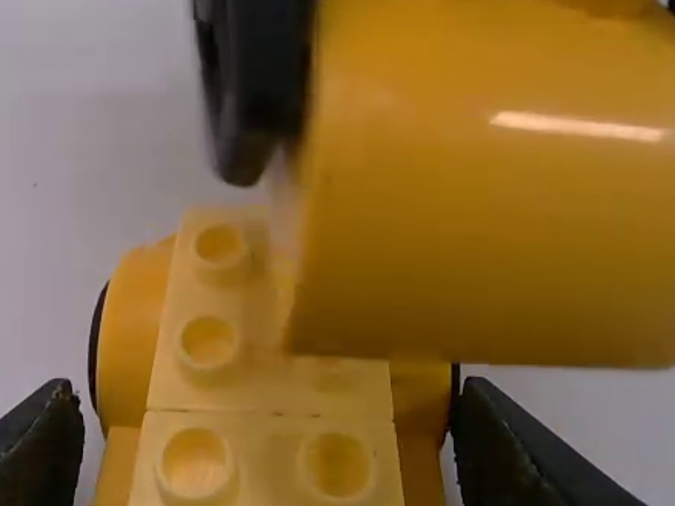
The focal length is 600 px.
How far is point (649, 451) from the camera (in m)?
0.109
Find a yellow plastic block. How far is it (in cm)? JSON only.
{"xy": [240, 488], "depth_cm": 6.6}
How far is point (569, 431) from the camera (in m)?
0.112
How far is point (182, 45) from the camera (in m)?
0.213
